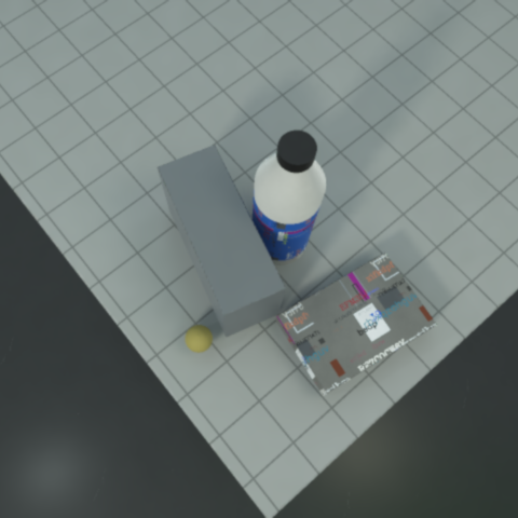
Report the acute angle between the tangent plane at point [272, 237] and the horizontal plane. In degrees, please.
90
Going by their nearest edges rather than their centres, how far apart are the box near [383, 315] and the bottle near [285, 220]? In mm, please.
45
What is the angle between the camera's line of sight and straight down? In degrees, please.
19
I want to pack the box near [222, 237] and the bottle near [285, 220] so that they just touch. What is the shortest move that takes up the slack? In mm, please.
7
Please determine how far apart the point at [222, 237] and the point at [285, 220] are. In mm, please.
59
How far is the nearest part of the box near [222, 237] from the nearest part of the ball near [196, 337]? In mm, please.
12
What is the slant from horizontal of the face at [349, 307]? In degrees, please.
0
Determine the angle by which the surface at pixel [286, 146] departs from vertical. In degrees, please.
90
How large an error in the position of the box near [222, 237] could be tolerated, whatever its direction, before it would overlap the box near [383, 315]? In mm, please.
4
